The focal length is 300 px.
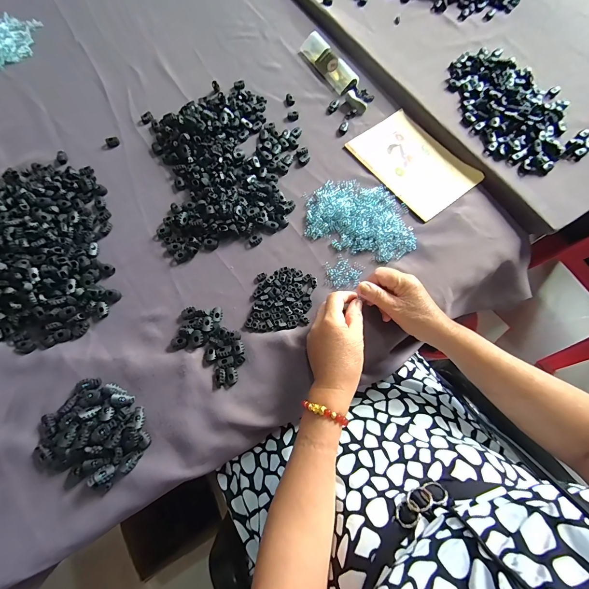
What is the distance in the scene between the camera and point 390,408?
0.41m

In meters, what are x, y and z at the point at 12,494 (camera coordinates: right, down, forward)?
(-0.345, 0.245, 0.366)

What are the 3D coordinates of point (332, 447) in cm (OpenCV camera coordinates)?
(4.1, 16.7, 32.7)

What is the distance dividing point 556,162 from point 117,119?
817 mm

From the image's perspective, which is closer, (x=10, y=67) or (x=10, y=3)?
(x=10, y=67)

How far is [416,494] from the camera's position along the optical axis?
0.29 metres

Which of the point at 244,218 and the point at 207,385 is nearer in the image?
the point at 207,385

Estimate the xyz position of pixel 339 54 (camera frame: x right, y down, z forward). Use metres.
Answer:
(0.095, -0.505, 0.631)

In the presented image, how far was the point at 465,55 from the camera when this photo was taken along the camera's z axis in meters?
0.62

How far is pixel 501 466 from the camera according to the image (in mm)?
327

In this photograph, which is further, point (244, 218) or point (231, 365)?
point (244, 218)

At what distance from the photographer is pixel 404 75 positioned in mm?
613

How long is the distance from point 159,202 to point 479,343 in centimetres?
53.2

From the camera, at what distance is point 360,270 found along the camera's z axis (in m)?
0.47

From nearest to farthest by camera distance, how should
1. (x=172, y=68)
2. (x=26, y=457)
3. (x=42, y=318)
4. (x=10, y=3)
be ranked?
(x=26, y=457)
(x=42, y=318)
(x=172, y=68)
(x=10, y=3)

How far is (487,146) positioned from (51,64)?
88.7cm

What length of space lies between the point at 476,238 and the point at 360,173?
226 mm

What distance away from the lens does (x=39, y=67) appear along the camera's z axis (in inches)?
24.71

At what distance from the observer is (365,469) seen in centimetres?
34.9

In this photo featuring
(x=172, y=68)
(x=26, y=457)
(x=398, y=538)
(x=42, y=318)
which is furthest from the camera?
(x=172, y=68)

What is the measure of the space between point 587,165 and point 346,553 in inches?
27.79

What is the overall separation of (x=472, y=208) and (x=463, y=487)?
0.42 m

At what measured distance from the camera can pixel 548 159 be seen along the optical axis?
51.6 cm
